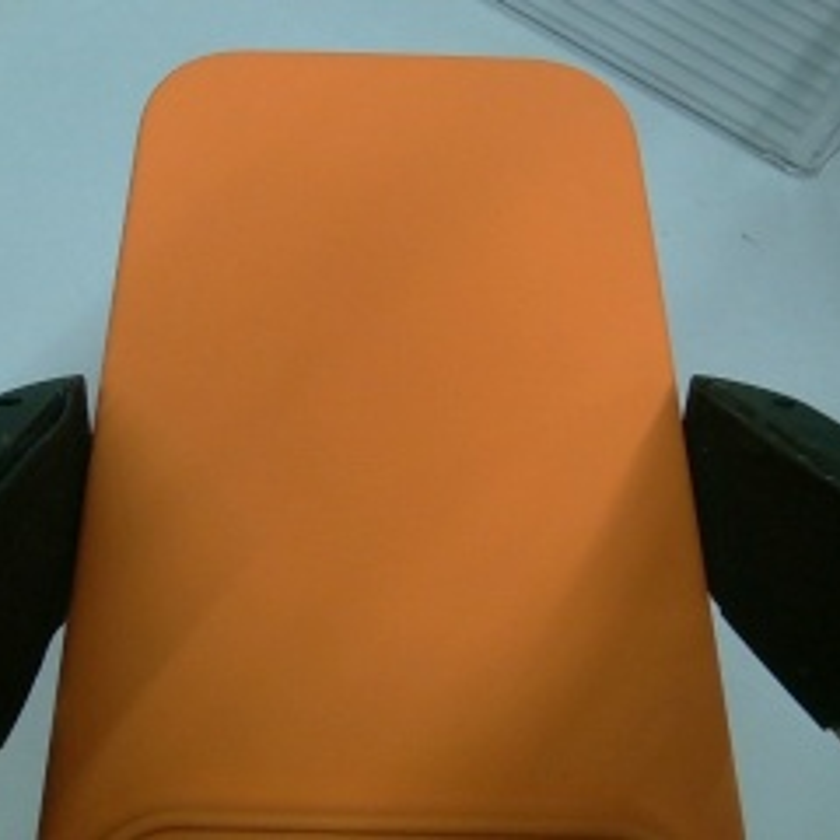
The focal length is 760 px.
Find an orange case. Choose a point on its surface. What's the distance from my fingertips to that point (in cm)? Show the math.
Where the fingertips would meet: pixel (403, 433), depth: about 11.2 cm
Orange case: pixel (390, 652), depth: about 7.9 cm
Ahead = object depth - fingertip depth = 7.9 - 11.2 = -3.3 cm
Right of the fingertips: about -0.4 cm
Down from the fingertips: about 2.2 cm
Distance = sqrt(ahead^2 + right^2 + down^2) = sqrt((-3.3)^2 + (-0.4)^2 + 2.2^2) = 4.0 cm
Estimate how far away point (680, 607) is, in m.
0.08
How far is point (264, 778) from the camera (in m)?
0.07
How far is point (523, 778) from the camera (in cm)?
7.6
